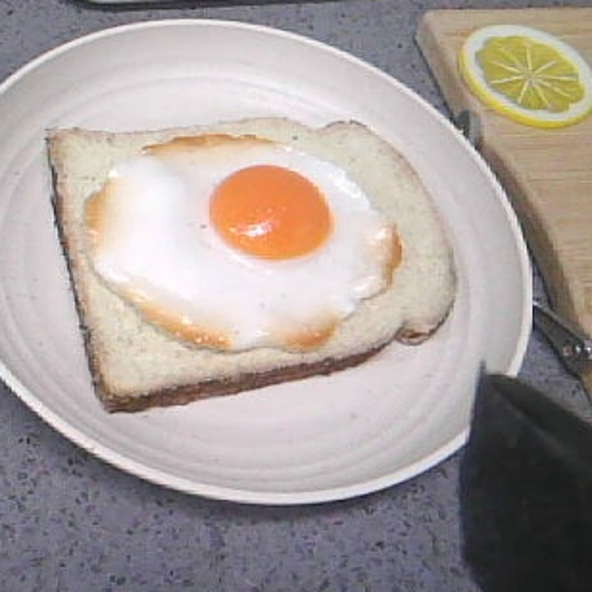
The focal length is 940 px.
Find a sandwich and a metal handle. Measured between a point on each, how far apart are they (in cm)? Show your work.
Sandwich: at (246, 254), depth ≈ 30.6 cm
Metal handle: at (564, 343), depth ≈ 32.7 cm
Difference in the image plane ≈ 11.5 cm
Depth difference = 32.7 - 30.6 = 2.1 cm
Distance = √(difference in the image plane² + depth difference²) = √(11.5² + 2.1²) = 11.7 cm
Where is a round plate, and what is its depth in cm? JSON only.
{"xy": [16, 148], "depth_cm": 33.8}
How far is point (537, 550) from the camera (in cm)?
8.9
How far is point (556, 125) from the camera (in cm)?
38.3
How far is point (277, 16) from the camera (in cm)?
42.7
